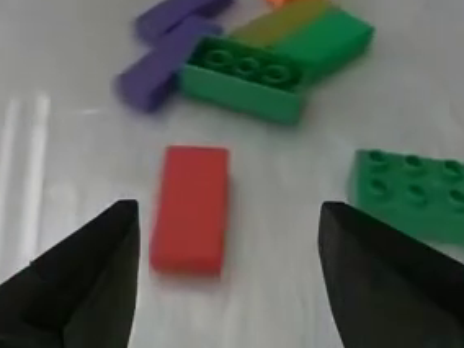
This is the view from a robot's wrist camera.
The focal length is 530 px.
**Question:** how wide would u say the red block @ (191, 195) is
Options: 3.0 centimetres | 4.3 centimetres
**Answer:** 3.0 centimetres

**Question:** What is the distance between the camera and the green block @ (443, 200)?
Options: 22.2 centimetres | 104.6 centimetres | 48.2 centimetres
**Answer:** 22.2 centimetres

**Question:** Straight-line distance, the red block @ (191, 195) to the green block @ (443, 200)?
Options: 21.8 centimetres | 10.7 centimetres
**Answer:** 10.7 centimetres

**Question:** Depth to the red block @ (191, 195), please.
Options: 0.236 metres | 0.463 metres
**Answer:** 0.236 metres

